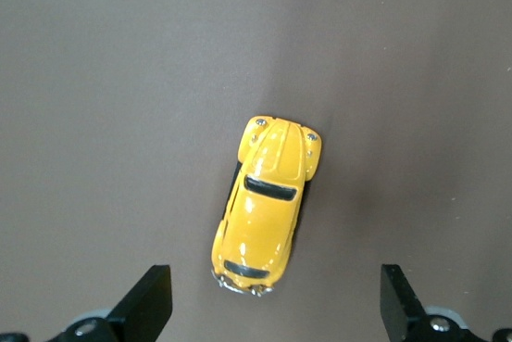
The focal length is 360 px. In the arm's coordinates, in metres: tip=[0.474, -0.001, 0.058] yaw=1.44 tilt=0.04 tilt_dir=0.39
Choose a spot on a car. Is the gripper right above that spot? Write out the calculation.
Car: at (267, 206)
Where the gripper would land: (279, 240)
Offset right in the picture ≈ -0.007 m
Offset up in the picture ≈ 0.019 m
Picture right, in the arm's axes = (cos(yaw), sin(yaw)) = (cos(1.44), sin(1.44)) = (0.130, 0.991)
Picture up, in the arm's axes = (-sin(yaw), cos(yaw)) = (-0.991, 0.130)
Move = offset right × picture right + offset up × picture up = -0.007 × (0.130, 0.991) + 0.019 × (-0.991, 0.130) = (-0.020, -0.004) m
Goal = tip + move = (0.474, -0.001) + (-0.020, -0.004) = (0.454, -0.005) m
Length of the move = √((-0.020)² + (-0.004)²) = 0.02040 m
Lined up (within 0.02 m)? 0.02040 ≥ 0.02, so no
